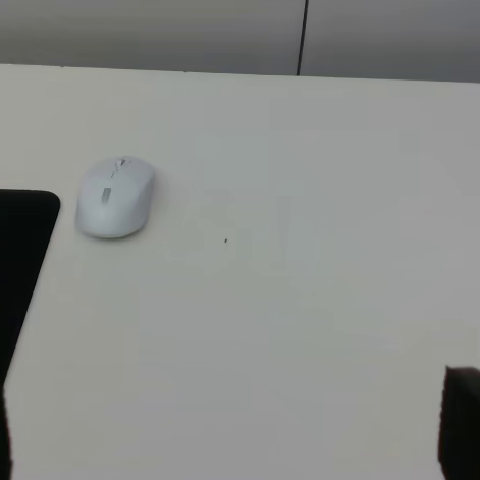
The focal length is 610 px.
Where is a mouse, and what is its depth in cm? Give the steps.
Position in the image: (114, 199)
Edges: (80, 191), (150, 202)
Size in pixels = sqrt((150 - 80)^2 + (202 - 191)^2) = 71 px
Real size: about 5.5 cm
Distance from the camera = focal length * real size / size in pixels = 610 * 5.5 / 71 = 47.3 cm
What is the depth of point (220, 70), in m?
0.691
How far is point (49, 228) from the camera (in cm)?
46.3
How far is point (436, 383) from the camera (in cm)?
37.3
